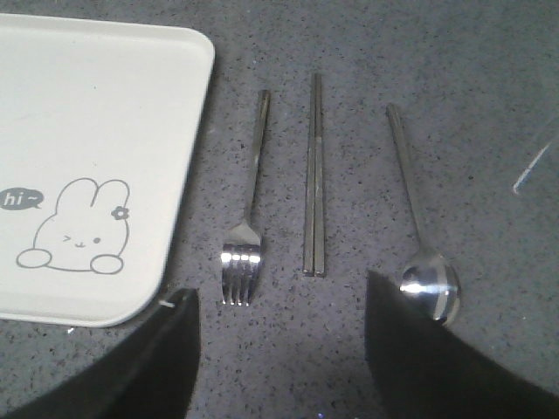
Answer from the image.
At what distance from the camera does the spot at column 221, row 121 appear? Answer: Estimated at 346 millimetres.
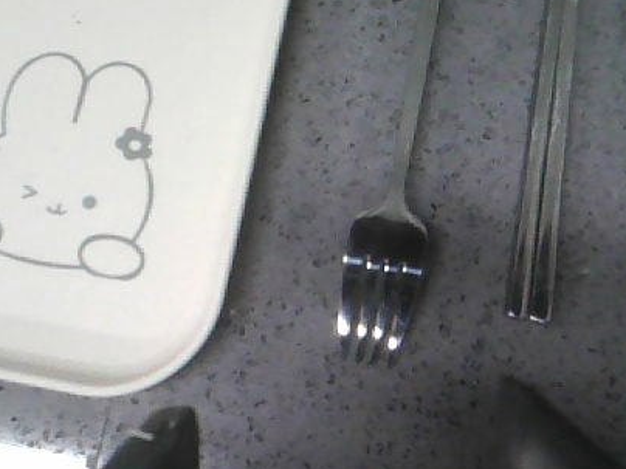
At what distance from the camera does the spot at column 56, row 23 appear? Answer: Estimated at 264 millimetres.
